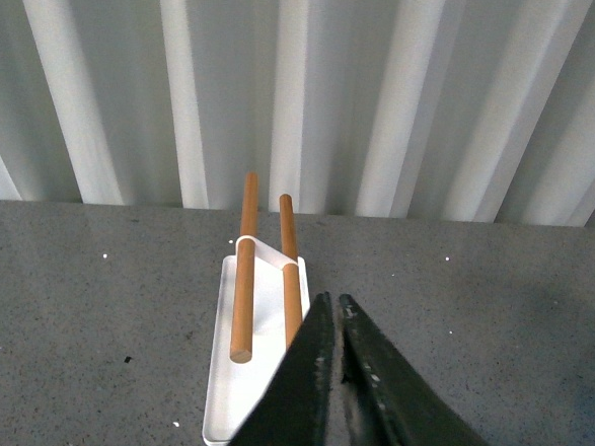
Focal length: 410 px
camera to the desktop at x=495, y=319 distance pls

49.5 centimetres

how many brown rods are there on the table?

there are two brown rods.

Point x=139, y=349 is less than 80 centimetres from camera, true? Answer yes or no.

yes

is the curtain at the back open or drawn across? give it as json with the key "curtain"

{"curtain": "drawn across"}

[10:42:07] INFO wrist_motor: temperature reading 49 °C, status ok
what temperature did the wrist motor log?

49 °C

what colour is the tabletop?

dark grey

